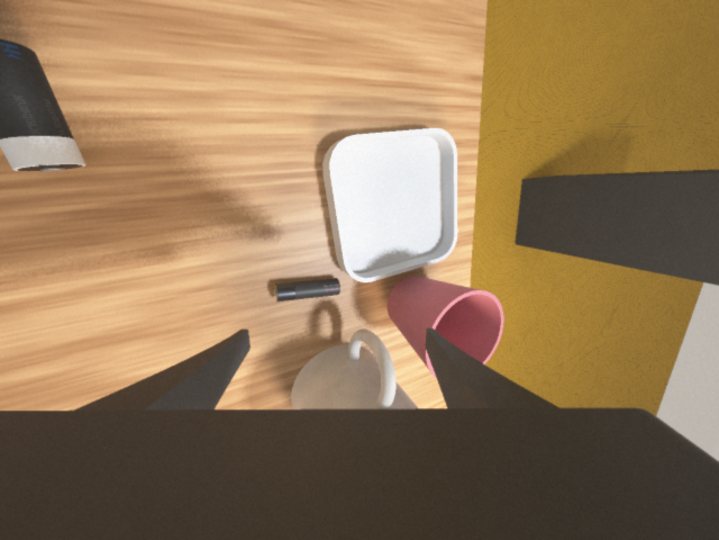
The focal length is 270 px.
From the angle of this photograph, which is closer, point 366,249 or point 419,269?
point 366,249

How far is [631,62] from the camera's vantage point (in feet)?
5.16

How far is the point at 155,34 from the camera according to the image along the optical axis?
149 millimetres

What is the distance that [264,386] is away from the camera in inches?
9.16

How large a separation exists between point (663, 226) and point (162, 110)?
1.50 metres

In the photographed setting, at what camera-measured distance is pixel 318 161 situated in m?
0.20

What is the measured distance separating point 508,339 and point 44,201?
2.07m

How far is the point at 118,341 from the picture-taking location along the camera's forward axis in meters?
0.18

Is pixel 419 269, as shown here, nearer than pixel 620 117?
Yes

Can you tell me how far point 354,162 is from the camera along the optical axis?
210mm

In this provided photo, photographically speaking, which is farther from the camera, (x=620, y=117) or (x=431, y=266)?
(x=620, y=117)

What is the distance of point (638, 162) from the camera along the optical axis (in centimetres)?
187.2

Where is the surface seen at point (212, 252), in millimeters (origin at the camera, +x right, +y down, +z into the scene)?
(-102, -12, 189)

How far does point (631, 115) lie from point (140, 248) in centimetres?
258.0

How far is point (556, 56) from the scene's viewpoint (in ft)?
4.38

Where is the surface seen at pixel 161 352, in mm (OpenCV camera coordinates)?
(-141, 59, 193)

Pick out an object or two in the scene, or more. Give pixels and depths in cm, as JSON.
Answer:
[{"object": "cup", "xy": [457, 325], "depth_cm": 25.3}, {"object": "tray", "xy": [392, 200], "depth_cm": 23.2}, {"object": "battery", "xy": [307, 289], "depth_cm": 21.0}]

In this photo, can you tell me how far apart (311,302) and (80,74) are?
18.8cm
